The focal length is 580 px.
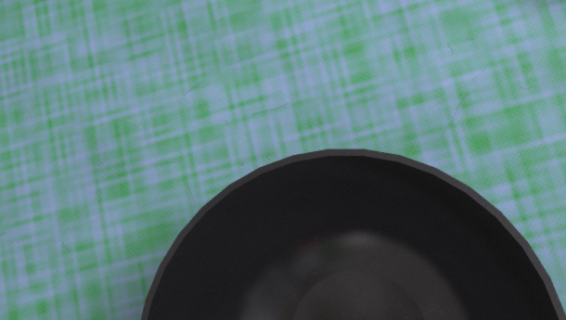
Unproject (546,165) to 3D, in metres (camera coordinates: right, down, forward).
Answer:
(0.136, 0.003, 0.293)

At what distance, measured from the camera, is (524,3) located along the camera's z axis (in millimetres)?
308

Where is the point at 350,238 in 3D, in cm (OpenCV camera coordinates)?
(3.5, 4.1, 30.0)

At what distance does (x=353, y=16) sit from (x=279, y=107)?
0.221 feet

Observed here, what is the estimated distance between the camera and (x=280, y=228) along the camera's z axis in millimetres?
294

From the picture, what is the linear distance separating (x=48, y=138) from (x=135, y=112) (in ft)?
0.187

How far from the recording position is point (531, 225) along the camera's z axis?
290 mm

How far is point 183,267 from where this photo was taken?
27.0 centimetres

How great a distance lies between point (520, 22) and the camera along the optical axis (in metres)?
0.307

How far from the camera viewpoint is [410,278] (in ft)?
0.966

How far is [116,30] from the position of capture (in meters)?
0.362

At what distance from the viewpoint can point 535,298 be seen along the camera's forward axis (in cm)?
23.6
